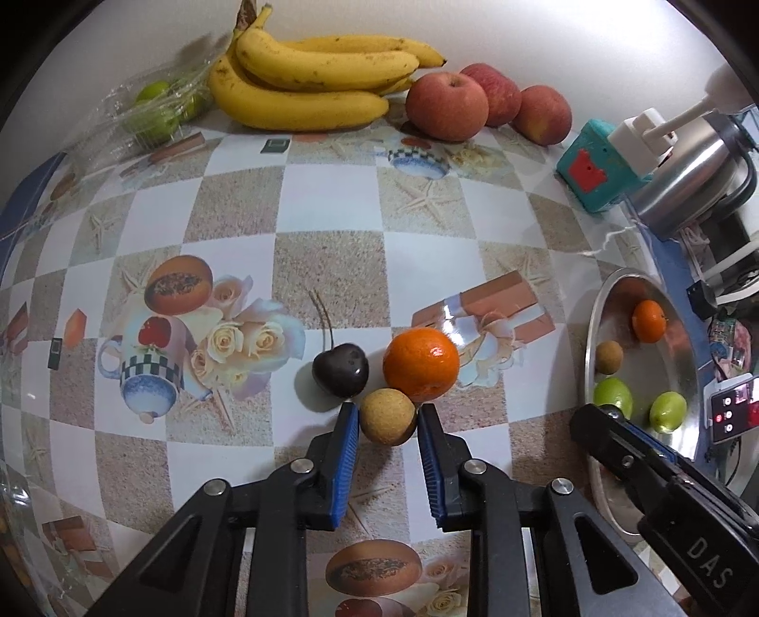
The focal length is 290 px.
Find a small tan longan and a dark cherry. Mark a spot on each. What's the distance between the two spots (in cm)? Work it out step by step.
Small tan longan: pixel (387, 416), depth ~ 11.7 cm
Dark cherry: pixel (340, 369), depth ~ 13.3 cm
Offset across the image ~ 2.7 cm
Depth offset = 13.3 - 11.7 = 1.6 cm
Total distance = sqrt(offset across the image**2 + depth offset**2) = sqrt(2.7**2 + 1.6**2) = 3.1 cm
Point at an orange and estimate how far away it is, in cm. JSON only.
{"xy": [421, 363], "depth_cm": 12.5}
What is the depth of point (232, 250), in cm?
15.7
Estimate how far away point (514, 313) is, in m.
0.18
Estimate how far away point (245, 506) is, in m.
0.07
